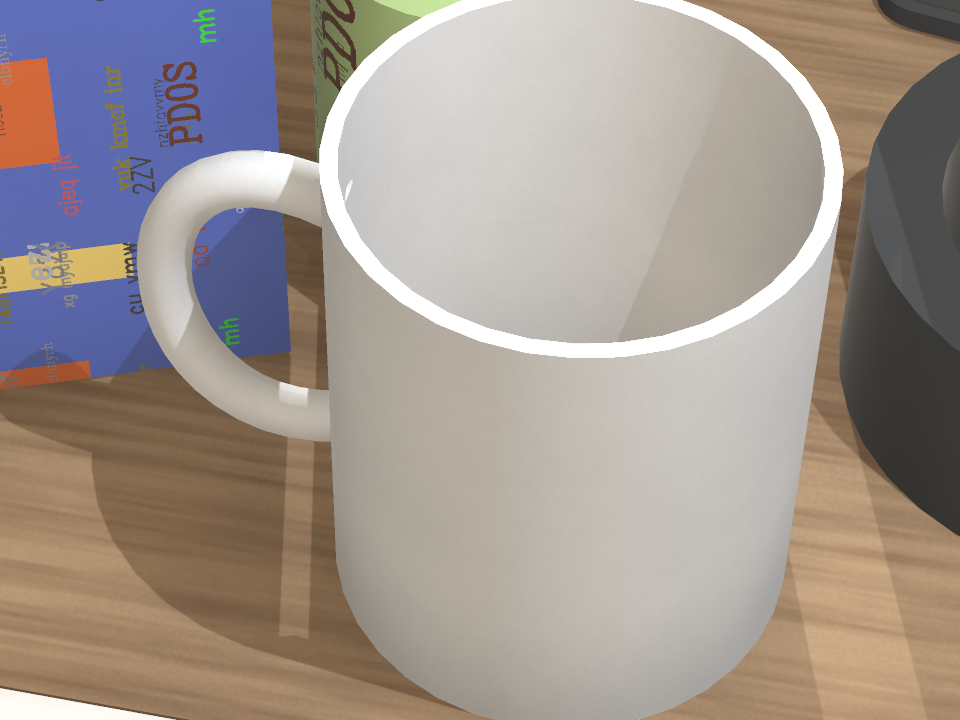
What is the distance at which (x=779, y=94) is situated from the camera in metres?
0.498

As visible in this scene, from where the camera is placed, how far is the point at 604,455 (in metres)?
0.471

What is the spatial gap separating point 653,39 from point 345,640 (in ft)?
0.414

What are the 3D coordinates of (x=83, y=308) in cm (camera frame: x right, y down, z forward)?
(-7.7, -1.0, 56.8)

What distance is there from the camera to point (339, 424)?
0.510m

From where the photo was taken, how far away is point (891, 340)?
549 millimetres

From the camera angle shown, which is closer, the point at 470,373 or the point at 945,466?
the point at 470,373

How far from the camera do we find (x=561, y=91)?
0.524 m

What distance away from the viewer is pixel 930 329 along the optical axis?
20.99 inches

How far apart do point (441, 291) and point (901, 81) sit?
0.143 metres

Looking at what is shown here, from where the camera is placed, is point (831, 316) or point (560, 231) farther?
point (831, 316)

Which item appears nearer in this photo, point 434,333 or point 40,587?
point 434,333

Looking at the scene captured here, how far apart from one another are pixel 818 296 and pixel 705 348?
0.031m

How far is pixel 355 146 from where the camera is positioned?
49.7 centimetres

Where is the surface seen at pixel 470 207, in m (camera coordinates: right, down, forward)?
(-0.002, -0.028, 0.542)

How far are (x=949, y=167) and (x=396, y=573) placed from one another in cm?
13.8

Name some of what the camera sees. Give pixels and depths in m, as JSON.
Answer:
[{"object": "mug", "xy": [518, 451], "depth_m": 0.472}]

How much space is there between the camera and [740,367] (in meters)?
0.467
